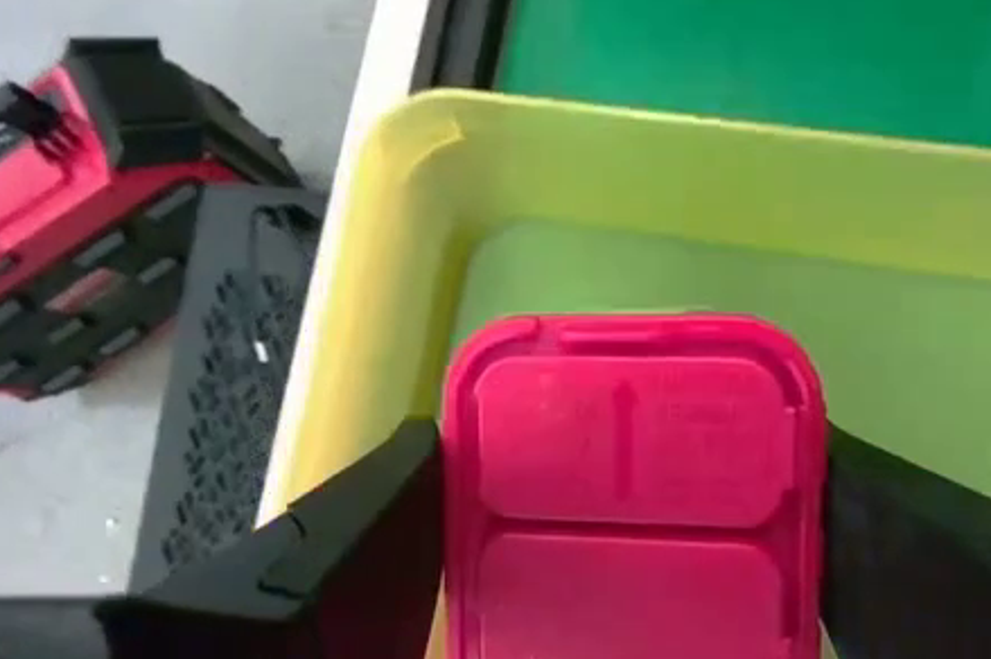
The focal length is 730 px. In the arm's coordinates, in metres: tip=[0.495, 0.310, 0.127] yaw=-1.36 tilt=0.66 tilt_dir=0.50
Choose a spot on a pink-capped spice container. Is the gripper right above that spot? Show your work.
Pink-capped spice container: pixel (637, 420)
Going straight down, the gripper lands at: (613, 454)
Error right in the image: about 0.006 m
Error up in the image: about 0.002 m
Image right, in the arm's axes = (cos(yaw), sin(yaw)) = (cos(-1.36), sin(-1.36)) = (0.209, -0.978)
Image up, in the arm's axes = (-sin(yaw), cos(yaw)) = (0.978, 0.209)
Move = error right * image right + error up * image up = 0.006 * (0.209, -0.978) + 0.002 * (0.978, 0.209) = (0.003, -0.005) m
Target = tip + move = (0.495, 0.310) + (0.003, -0.005) = (0.498, 0.305) m
Length of the move = sqrt(0.003^2 + (-0.005)^2) = 0.006 m
Lined up (within 0.02 m)? 0.006 < 0.02, so yes
